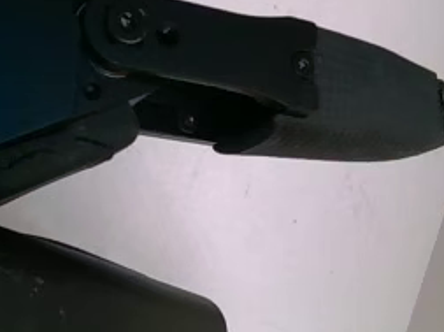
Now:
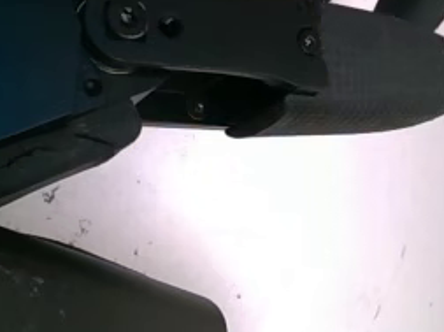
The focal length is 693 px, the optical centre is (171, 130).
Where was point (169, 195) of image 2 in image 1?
hidden
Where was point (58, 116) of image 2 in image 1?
on the gripper
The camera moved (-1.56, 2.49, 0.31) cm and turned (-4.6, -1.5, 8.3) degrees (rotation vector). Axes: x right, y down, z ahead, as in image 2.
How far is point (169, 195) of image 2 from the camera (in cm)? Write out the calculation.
Match in image 1: hidden, so can't triangulate
Depth by eye ~ 21.8 cm
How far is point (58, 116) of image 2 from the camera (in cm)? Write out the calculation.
Match in image 1: it moves with the camera, so can't triangulate
Depth by eye ~ 8.1 cm
